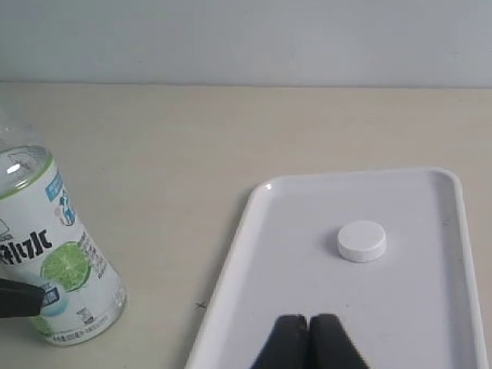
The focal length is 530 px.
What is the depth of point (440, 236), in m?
0.439
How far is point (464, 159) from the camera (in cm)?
52.7
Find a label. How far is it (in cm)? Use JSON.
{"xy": [34, 232], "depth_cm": 34.5}
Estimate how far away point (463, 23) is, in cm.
59.5
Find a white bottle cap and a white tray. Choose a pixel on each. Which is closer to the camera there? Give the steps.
White bottle cap: at (363, 237), depth ≈ 43.7 cm
White tray: at (406, 307), depth ≈ 38.8 cm
Compare the depths: 38.8 < 43.7
Closer to the camera: white tray
